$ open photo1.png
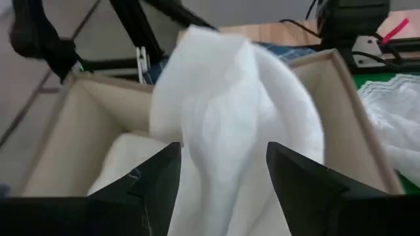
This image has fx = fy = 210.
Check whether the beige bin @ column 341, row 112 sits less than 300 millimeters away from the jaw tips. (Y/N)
Y
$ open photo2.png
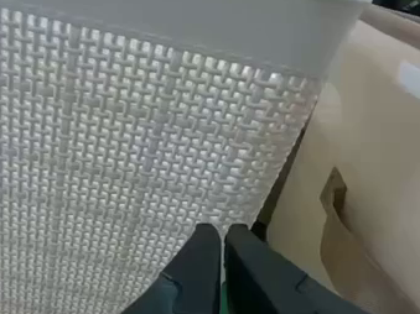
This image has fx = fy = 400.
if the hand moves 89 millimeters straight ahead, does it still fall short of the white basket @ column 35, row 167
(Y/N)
N
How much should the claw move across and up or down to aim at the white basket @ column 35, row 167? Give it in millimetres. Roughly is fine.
64 millimeters to the left and 7 millimeters up
